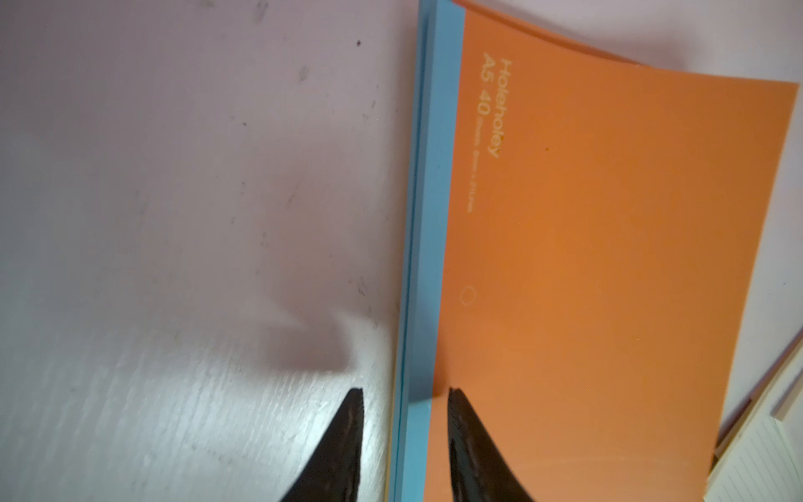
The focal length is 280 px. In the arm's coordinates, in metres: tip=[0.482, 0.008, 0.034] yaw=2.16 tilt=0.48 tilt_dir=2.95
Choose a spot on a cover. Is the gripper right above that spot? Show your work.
Cover: pixel (607, 260)
Where the gripper would land: (399, 398)
Offset right in the image ≈ 0.086 m
Offset up in the image ≈ 0.042 m
Image right, in the arm's axes = (cos(yaw), sin(yaw)) = (cos(2.16), sin(2.16)) = (-0.556, 0.831)
Image up, in the arm's axes = (-sin(yaw), cos(yaw)) = (-0.831, -0.556)
Move = offset right × image right + offset up × image up = 0.086 × (-0.556, 0.831) + 0.042 × (-0.831, -0.556) = (-0.083, 0.048) m
Target = tip + move = (0.482, 0.008) + (-0.083, 0.048) = (0.399, 0.056) m
Length of the move = √((-0.083)² + 0.048²) = 0.096 m
Lined up (within 0.02 m)? 0.096 ≥ 0.02, so no
